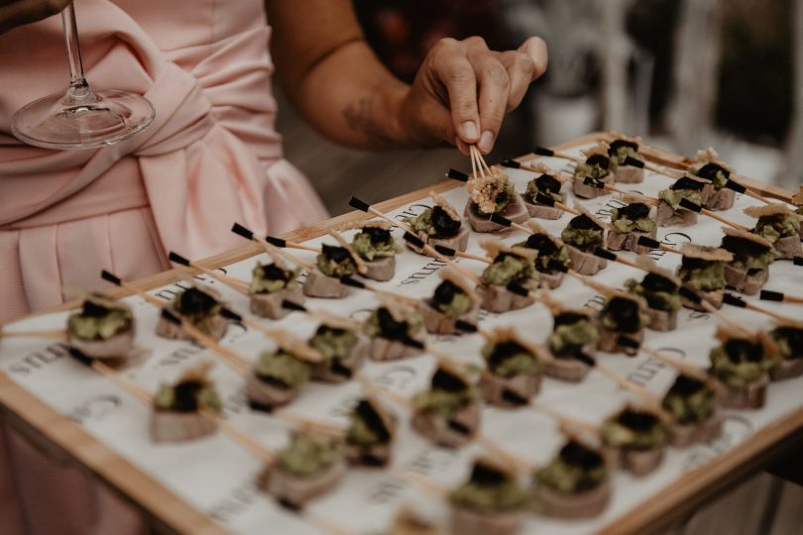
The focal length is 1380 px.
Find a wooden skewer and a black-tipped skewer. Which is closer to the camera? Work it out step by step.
Wooden skewer: at (203, 413), depth ≈ 64.2 cm
Black-tipped skewer: at (210, 272), depth ≈ 76.3 cm
Depths: 64.2 < 76.3
Answer: wooden skewer
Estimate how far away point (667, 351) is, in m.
0.713
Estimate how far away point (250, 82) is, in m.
0.940
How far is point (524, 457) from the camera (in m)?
0.636
